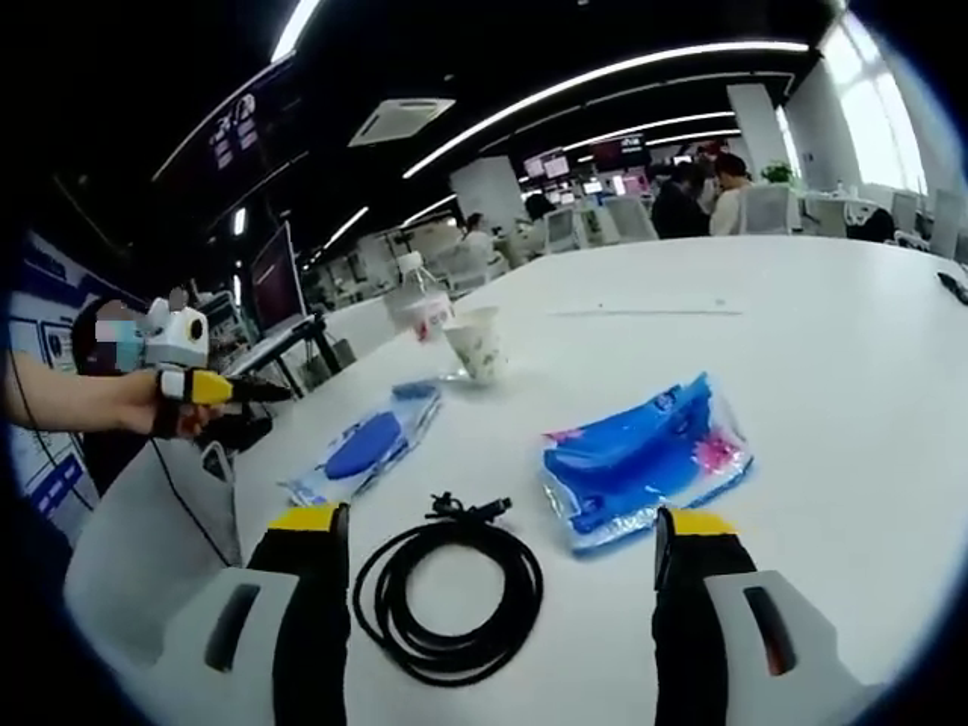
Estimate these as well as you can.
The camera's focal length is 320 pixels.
Would the cup need a longer hook than the blue tissue pack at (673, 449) to pull it in to the camera?
=> yes
Claim one: the square vent sits left of the blue tissue pack. Claim two: the square vent sits right of the blue tissue pack. Which claim is false, the first claim or the second claim?
=> the second claim
To avoid crossing, the arm entering from the image's left edge should take which object, the blue tissue pack or the cup?
=> the cup
Moving straight from the camera at a steady speed, which of the blue tissue pack or the cup would be reached later?
=> the cup
If pixels are streamed from the bottom row upward, does the cup arrive after the square vent?
=> no
